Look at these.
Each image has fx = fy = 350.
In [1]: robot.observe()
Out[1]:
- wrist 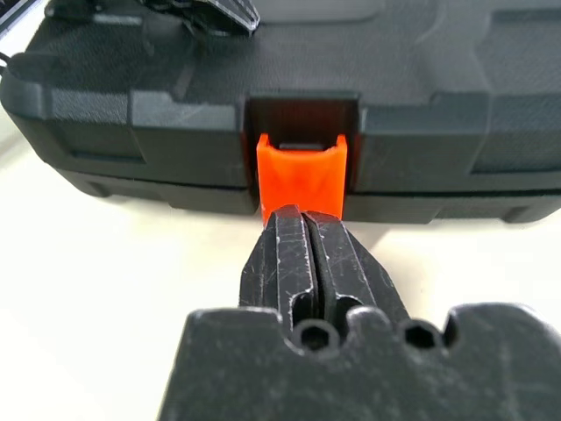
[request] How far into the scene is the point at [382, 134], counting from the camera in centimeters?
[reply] 10.1 cm
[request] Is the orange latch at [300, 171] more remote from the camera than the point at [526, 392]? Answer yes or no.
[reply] Yes
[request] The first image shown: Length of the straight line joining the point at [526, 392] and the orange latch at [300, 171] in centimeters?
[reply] 7.2 cm
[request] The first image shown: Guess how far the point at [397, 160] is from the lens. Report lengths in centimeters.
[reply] 10.8 cm
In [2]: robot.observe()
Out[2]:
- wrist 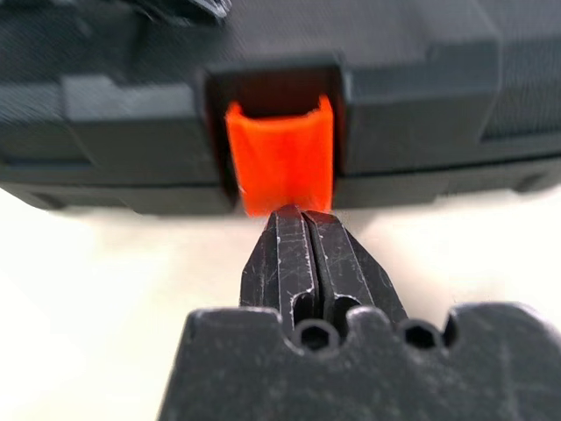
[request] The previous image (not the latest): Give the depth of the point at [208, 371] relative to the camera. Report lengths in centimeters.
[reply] 4.4 cm
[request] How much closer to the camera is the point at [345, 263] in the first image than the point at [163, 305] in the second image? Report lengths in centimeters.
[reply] 4.9 cm
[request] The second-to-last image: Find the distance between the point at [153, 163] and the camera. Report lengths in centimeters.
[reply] 12.1 cm
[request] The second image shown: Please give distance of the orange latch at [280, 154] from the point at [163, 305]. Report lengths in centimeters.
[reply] 7.1 cm
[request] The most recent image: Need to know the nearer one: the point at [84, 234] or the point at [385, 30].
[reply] The point at [385, 30]
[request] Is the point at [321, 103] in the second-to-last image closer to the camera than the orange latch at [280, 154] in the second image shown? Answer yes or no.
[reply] No
